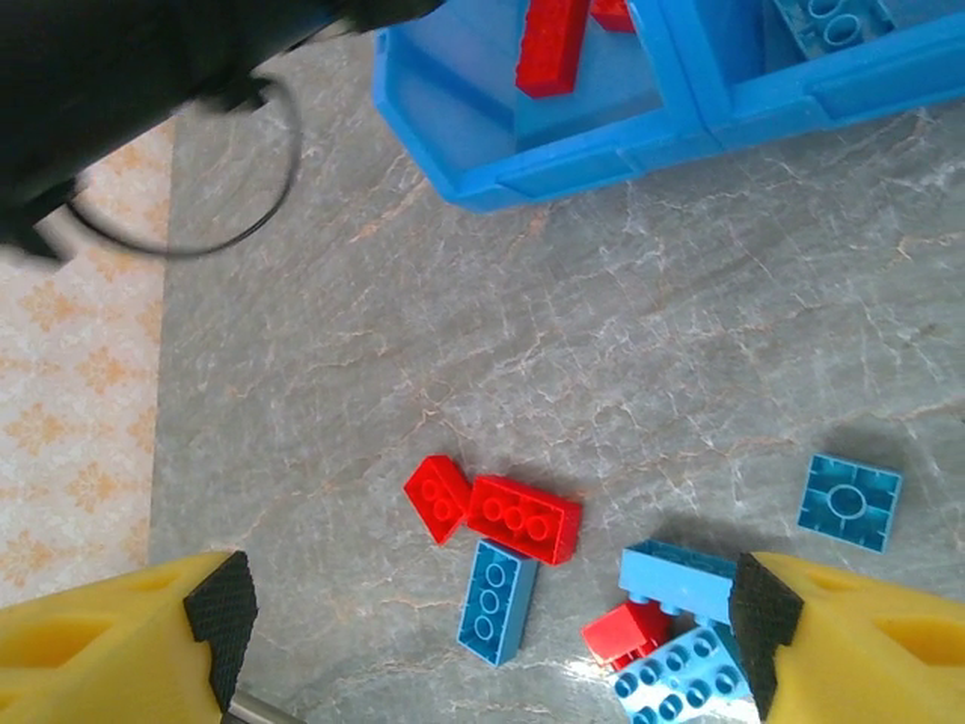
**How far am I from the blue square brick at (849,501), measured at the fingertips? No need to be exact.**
205 mm

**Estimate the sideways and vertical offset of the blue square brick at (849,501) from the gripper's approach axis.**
right by 145 mm, down by 83 mm

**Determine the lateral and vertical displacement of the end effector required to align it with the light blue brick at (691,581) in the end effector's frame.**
right by 90 mm, down by 131 mm

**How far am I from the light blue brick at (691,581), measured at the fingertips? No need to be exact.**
200 mm

